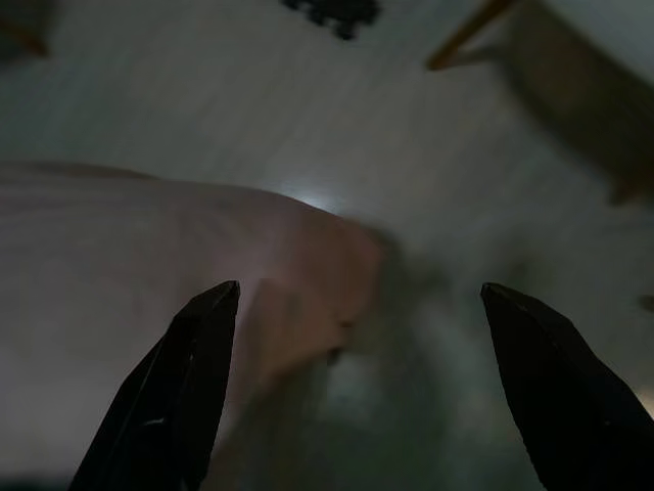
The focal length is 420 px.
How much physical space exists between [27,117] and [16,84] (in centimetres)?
7.0

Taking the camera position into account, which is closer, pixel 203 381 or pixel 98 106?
pixel 203 381

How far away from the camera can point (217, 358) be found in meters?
0.09

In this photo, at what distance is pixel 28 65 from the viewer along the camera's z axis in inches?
33.57

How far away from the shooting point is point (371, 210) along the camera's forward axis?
29.05 inches

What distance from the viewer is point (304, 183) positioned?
0.77 meters

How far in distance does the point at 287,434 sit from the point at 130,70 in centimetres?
79.3

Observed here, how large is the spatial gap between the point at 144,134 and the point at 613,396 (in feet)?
3.02

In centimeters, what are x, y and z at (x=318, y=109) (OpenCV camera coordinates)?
(-1.7, -24.5, 77.9)

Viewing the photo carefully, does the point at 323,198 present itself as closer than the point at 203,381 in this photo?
No

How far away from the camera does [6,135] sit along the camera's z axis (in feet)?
2.84

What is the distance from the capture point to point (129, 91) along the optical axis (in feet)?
2.81

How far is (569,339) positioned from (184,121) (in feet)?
2.87

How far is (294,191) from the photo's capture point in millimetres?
769

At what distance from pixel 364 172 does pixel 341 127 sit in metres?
0.10

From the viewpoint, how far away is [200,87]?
84.2 centimetres

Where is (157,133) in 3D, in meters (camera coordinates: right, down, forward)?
(-0.347, -0.219, 0.847)

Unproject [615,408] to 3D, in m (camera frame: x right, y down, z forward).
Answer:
(0.047, 0.027, 0.067)

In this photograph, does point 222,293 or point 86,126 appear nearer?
point 222,293

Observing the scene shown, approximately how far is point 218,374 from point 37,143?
0.99 meters

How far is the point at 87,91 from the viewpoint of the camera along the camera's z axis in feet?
2.83
